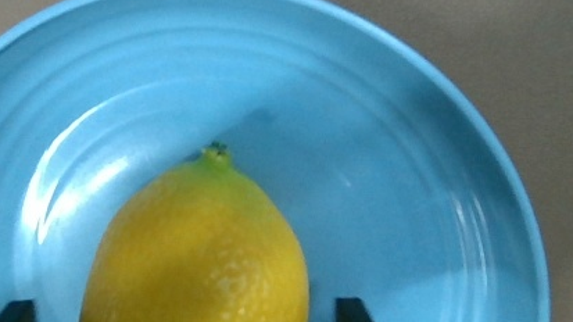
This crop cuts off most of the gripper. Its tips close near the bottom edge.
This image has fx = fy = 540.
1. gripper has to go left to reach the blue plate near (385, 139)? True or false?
False.
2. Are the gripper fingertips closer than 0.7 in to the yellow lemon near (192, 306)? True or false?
False.
